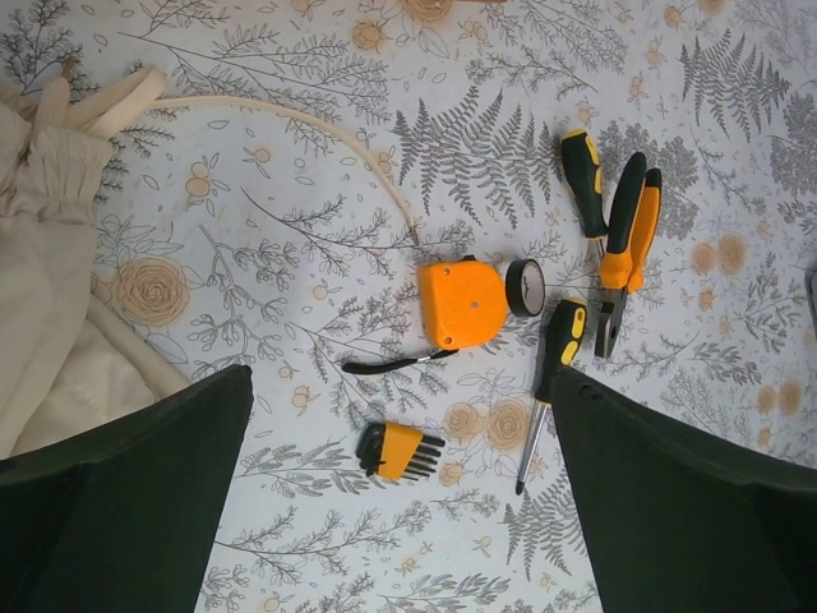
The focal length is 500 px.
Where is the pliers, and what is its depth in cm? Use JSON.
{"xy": [636, 201], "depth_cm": 37.5}
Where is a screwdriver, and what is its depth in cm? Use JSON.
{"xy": [563, 335], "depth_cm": 36.9}
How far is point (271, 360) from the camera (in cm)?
30.6
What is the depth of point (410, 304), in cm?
34.1
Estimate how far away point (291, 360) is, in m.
0.311
